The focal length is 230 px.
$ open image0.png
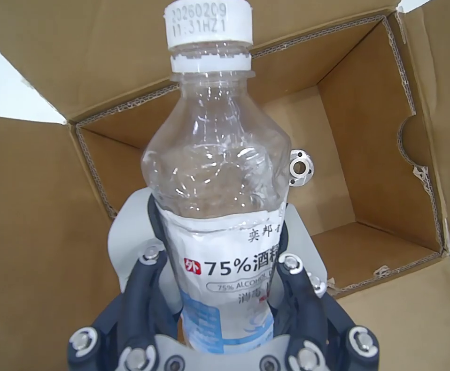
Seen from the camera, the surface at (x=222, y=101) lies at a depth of 0.081 m.
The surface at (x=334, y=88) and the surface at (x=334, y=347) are 0.323 m apart.
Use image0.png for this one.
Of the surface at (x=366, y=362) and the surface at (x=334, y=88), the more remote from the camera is the surface at (x=334, y=88).
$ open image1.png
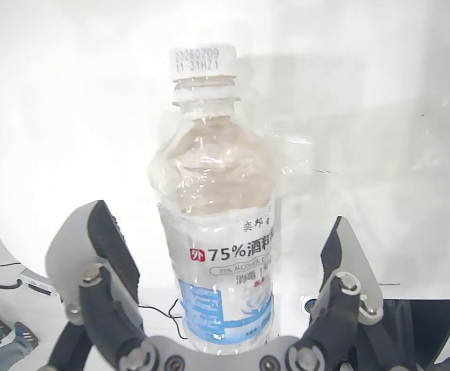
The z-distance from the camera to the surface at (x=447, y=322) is 0.511 m.
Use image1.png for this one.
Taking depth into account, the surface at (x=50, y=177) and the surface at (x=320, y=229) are 0.219 m apart.
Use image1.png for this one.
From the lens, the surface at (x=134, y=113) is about 0.150 m away.
